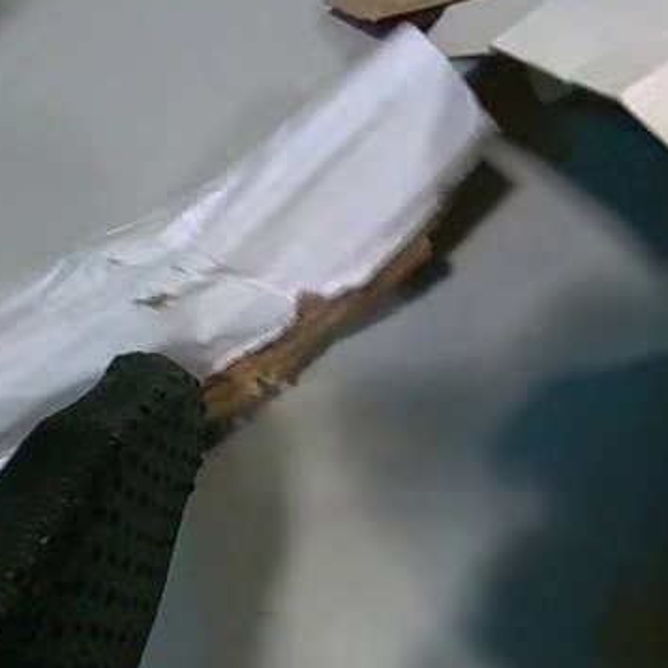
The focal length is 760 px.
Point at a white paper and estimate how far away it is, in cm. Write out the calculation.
Position in the image: (201, 284)
Opposite edges: (125, 228), (211, 370)
Apparent size = √((211 - 125)² + (370 - 228)²) = 166 px
Real size ≈ 2.2 cm
Distance from the camera = focal length · real size / apparent size = 760 · 2.2 / 166 = 10.1 cm
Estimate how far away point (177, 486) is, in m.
0.08
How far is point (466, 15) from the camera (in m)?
0.13
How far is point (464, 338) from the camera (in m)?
0.11
